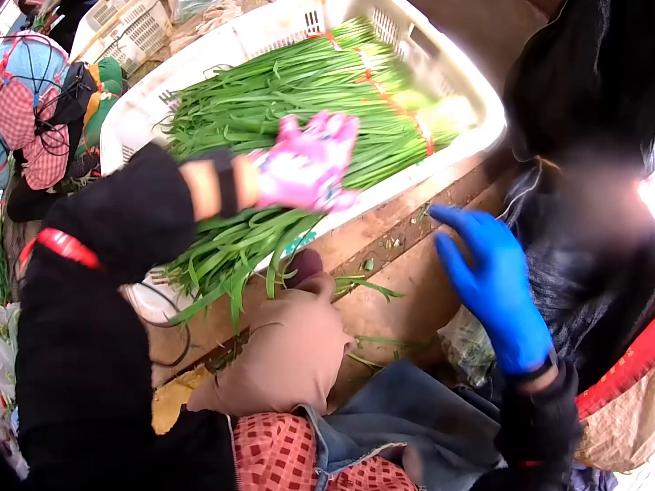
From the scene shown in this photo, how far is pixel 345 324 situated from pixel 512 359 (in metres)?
0.51

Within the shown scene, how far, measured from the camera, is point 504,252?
0.676ft

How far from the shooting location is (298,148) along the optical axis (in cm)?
24.4

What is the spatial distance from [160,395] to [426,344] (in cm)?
87.6

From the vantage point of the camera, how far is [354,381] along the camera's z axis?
0.66m

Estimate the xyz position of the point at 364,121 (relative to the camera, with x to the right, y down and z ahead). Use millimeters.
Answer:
(47, -165, 338)

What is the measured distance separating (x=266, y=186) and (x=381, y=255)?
0.51 metres

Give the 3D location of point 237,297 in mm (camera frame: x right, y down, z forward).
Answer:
(-109, 62, 313)

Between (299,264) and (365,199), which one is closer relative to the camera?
(365,199)

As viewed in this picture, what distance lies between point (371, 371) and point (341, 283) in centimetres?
24.5

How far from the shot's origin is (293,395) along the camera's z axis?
0.882 ft

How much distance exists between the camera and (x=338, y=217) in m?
0.33

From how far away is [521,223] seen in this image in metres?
0.49

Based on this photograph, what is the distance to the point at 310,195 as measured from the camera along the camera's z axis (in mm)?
245

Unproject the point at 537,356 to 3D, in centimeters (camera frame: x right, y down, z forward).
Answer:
(18.7, 10.7, 18.1)

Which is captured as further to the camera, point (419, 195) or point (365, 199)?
point (419, 195)

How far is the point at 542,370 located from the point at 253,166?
31.9 cm

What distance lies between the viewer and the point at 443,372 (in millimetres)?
616

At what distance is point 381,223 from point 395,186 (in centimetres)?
35.7

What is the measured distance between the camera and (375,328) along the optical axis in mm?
666
